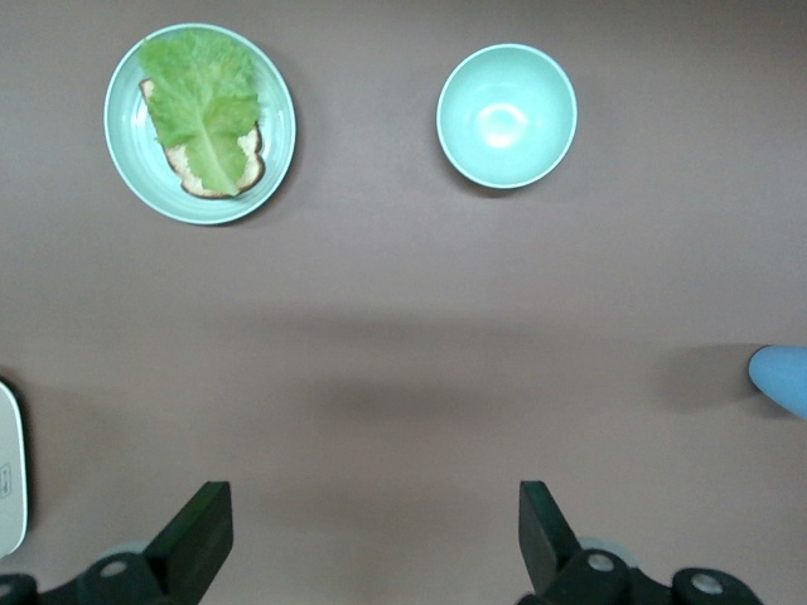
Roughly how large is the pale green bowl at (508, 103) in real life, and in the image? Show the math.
True span ≈ 13.6 cm
Edge pixels: (455, 167), (558, 64)
Span in pixels = √((558 - 455)² + (167 - 64)²) = 146 px
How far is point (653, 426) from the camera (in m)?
0.579
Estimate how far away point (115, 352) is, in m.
0.571
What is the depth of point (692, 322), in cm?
55.9
